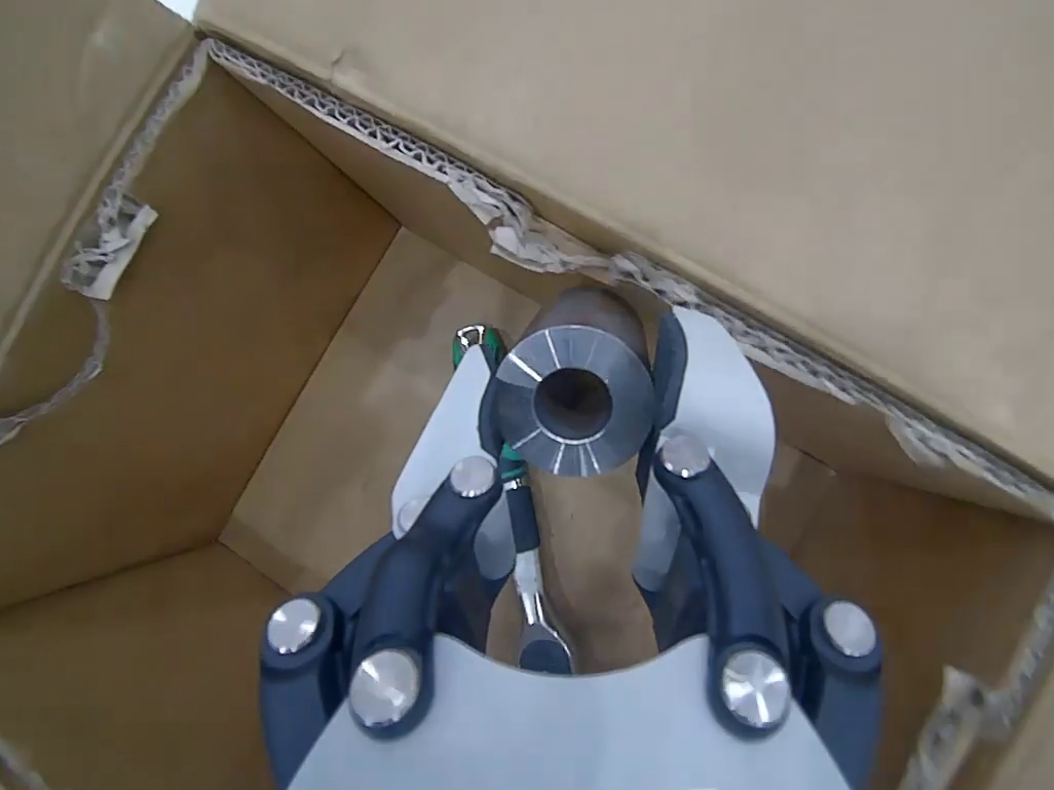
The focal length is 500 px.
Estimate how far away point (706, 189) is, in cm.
12.4
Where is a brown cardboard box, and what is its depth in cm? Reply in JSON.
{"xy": [834, 73], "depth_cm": 11.5}
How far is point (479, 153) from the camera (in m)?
0.133
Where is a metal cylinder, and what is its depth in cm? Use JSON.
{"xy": [573, 397], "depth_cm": 11.3}
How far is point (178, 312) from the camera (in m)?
0.188
